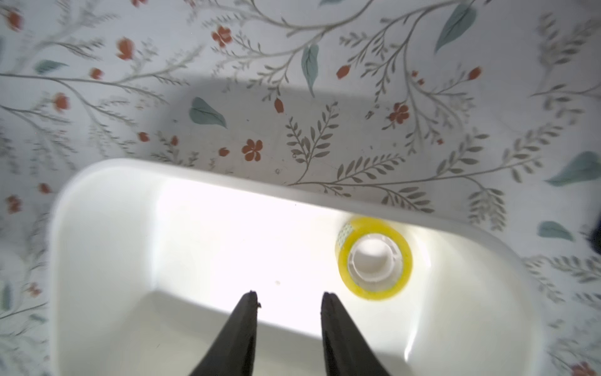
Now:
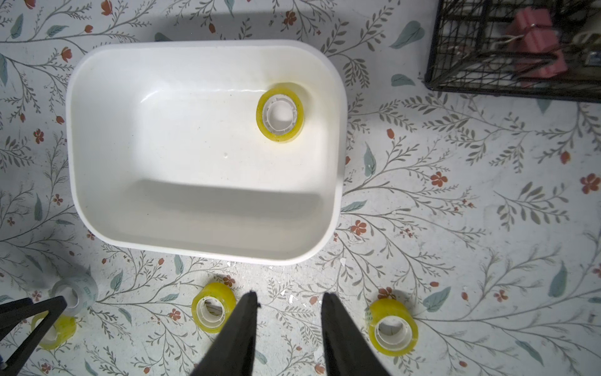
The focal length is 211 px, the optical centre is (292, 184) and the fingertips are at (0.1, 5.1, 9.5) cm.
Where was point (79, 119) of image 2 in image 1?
[69, 244]
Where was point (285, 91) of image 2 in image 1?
[389, 233]
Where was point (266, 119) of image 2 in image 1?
[351, 259]
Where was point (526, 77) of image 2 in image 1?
out of view
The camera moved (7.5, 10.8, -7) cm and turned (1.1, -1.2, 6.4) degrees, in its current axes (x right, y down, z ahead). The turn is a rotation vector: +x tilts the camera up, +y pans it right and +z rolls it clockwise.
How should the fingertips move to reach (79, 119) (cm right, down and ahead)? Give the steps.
Match in image 1: (69, 244)
Lens distortion: small
Without the rotation = (69, 244) rotated by (-1.1, 1.2, -6.4) degrees = (85, 271)
Disparity in y = 271 - 119 = 152 px
Pixels from centre = 271 - 184 = 87 px
Depth = (focal length * move down - pixels from centre * move ahead) / disparity = (211 * 10.8 - 87 * (-7)) / 152 = (2278.8 - (-609)) / 152 = 2887.8 / 152 = 19.0 cm
Right of the camera ≈ -19.3 cm
Down from the camera ≈ -5.5 cm
From the fingertips = (right, down, depth) - fingertips = (-19.3, -5.5, 19.0) - (0.1, 5.1, 9.5) = (-19.4, -10.6, 9.5) cm
Between the fingers? no
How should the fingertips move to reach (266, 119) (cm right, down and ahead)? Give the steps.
Match in image 1: (351, 259)
Lens distortion: small
Without the rotation = (351, 259) rotated by (-1.1, 1.2, -6.4) degrees = (365, 257)
Disparity in y = 257 - 119 = 138 px
Pixels from centre = 257 - 184 = 73 px
Depth = (focal length * move down - pixels from centre * move ahead) / disparity = (211 * 10.8 - 73 * (-7)) / 138 = (2278.8 - (-511)) / 138 = 2789.8 / 138 = 20.2 cm
Right of the camera ≈ -2.5 cm
Down from the camera ≈ -5.8 cm
From the fingertips = (right, down, depth) - fingertips = (-2.5, -5.8, 20.2) - (0.1, 5.1, 9.5) = (-2.6, -10.9, 10.7) cm
Between the fingers? no
